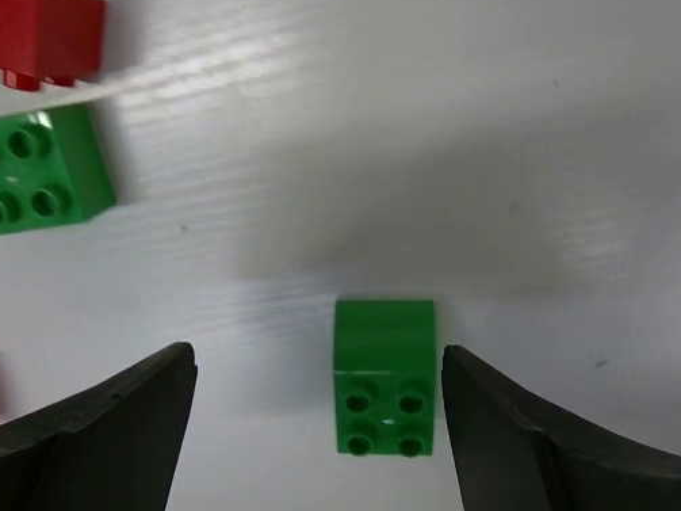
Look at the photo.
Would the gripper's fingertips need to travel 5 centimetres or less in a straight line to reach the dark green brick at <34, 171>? no
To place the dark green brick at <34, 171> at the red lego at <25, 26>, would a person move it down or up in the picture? up
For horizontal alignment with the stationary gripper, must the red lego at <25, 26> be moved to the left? no
